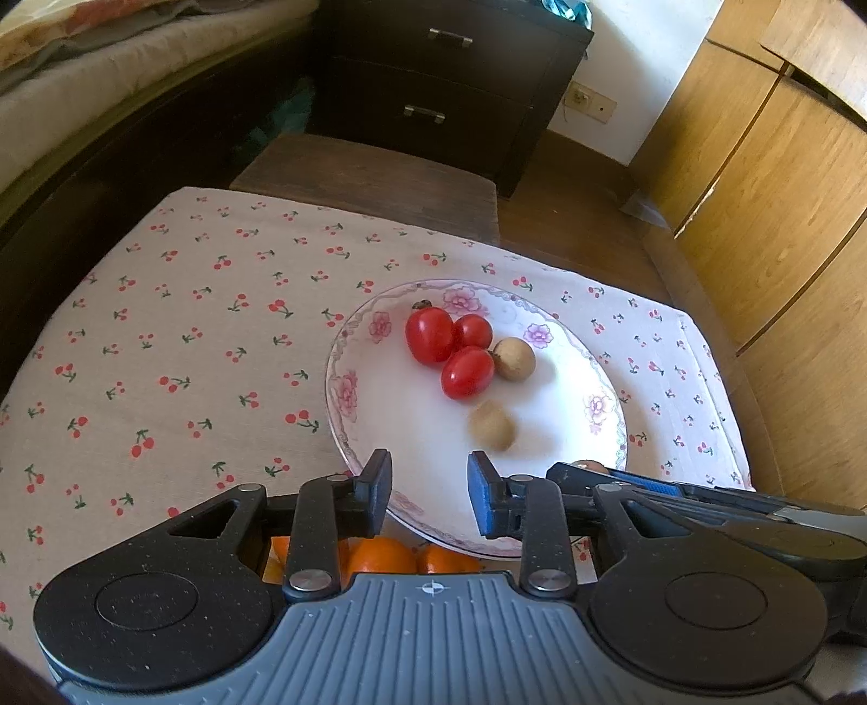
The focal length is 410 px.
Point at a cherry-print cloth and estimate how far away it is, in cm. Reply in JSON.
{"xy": [173, 383], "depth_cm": 19.9}
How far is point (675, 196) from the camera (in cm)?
92.2
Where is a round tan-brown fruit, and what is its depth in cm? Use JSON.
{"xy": [513, 356], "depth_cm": 25.1}
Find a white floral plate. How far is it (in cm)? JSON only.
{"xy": [386, 400], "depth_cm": 22.9}
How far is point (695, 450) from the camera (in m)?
0.283
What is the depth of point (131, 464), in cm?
16.3
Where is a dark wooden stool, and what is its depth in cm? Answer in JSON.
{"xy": [317, 170], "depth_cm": 37.4}
